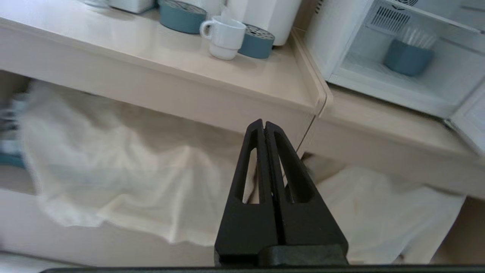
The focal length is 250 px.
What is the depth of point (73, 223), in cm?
71.3
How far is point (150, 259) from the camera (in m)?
0.85
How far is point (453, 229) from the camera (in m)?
0.97
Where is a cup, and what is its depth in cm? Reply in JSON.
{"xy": [224, 36], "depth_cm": 50.3}
